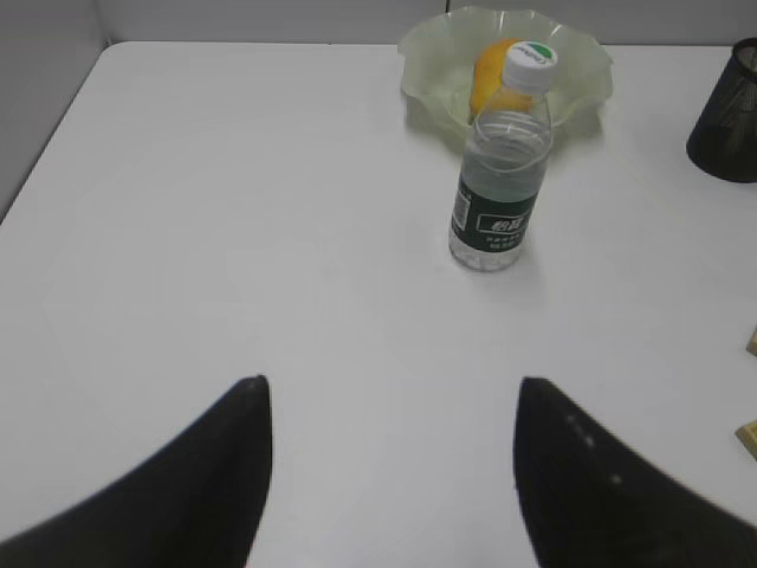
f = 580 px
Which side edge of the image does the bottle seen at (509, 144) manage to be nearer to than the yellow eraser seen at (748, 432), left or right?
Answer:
left
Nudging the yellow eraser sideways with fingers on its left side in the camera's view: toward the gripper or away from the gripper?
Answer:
away from the gripper
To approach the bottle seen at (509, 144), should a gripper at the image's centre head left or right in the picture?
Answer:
right
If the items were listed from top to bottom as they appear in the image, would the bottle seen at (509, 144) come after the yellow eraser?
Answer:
no
